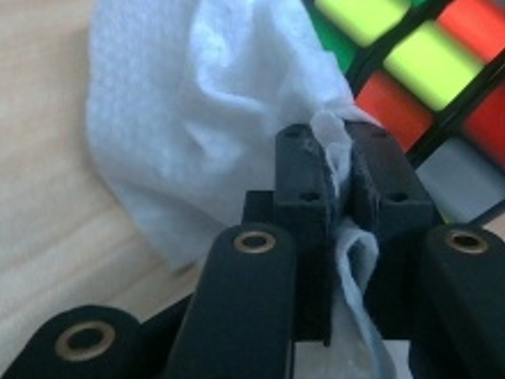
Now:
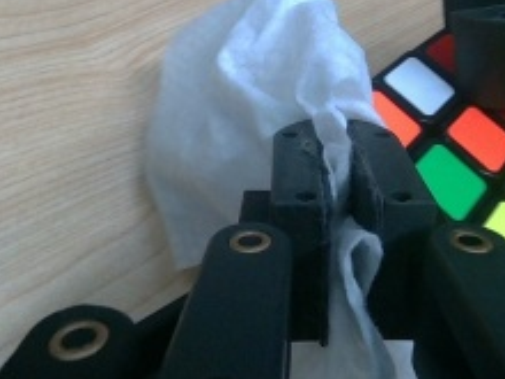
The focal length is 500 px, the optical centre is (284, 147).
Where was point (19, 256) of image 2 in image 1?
[14, 222]
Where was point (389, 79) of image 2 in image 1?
moved
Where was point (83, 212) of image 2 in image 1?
[84, 174]
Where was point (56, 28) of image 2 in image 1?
out of view
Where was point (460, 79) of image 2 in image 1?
moved
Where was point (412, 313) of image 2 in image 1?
on the gripper
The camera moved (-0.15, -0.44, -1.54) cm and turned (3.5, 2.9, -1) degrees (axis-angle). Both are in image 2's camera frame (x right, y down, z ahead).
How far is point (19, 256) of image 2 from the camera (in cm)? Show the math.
Match in image 1: (14, 222)
Lens distortion: small
With the camera's turn undone = (14, 222) rotated by (-3.5, -2.9, 1) degrees = (-24, 251)
Disparity in x = -24 − 19 = -43 px
Pixels from centre = -24 − 284 = -308 px
Depth = (focal length × move right − pixels from centre × move ahead) ÷ disparity = (500 × (-0.15) − (-308) × (-1.54)) ÷ (-43) = (-75 − 474.32) ÷ (-43) = -549.32 ÷ (-43) = 12.8 cm
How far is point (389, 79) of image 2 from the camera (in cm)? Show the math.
Match in image 1: it moved, so can't triangulate
Estimated depth ≈ 12.2 cm
